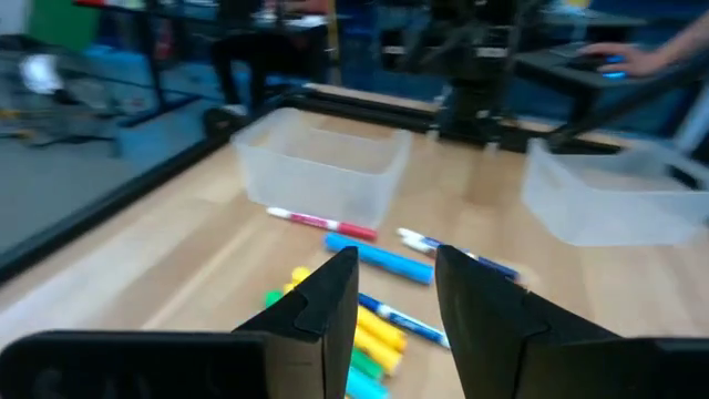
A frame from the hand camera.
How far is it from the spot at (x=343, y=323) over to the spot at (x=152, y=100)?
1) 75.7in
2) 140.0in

2

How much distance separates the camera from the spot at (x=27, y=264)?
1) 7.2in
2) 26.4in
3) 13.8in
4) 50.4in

3

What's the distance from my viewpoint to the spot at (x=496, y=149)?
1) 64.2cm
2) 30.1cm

1

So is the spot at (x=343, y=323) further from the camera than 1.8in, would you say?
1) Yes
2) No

1

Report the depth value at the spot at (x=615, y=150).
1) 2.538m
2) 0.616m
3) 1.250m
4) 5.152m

2

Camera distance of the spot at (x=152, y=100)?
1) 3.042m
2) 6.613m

1

